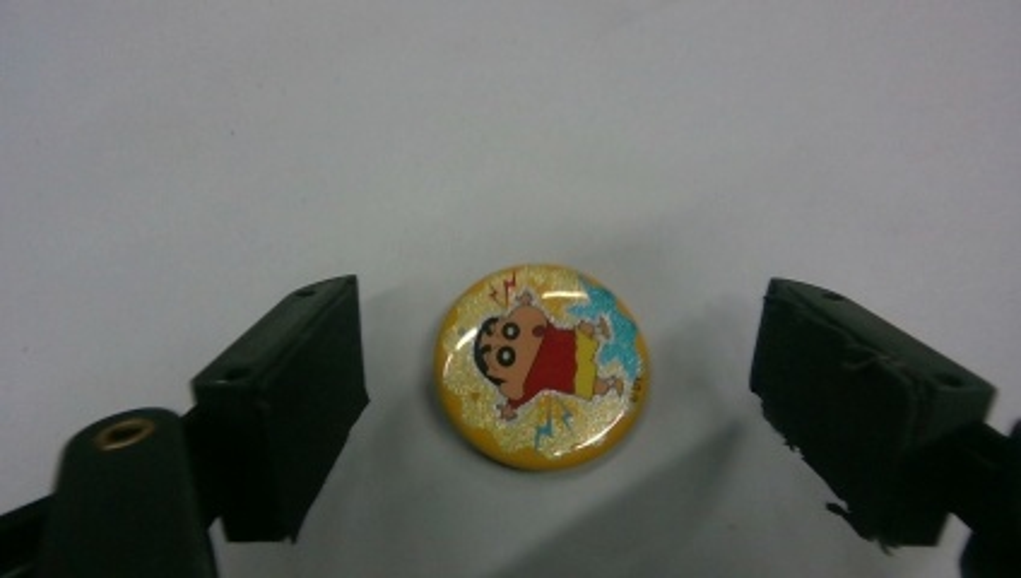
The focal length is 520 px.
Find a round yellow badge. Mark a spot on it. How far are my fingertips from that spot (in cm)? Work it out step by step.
Where the fingertips would meet: pixel (555, 324), depth ≈ 11.4 cm
Round yellow badge: pixel (540, 343), depth ≈ 11.1 cm
Forward = object depth − fingertip depth = 11.1 − 11.4 = -0.3 cm
Right of the fingertips ≈ -0.3 cm
Down from the fingertips ≈ 0.4 cm
Total distance = √(forward² + right² + down²) = √((-0.3)² + (-0.3)² + 0.4²) = 0.6 cm
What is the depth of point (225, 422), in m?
0.065
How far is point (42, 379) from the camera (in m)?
0.121
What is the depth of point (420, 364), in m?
0.117
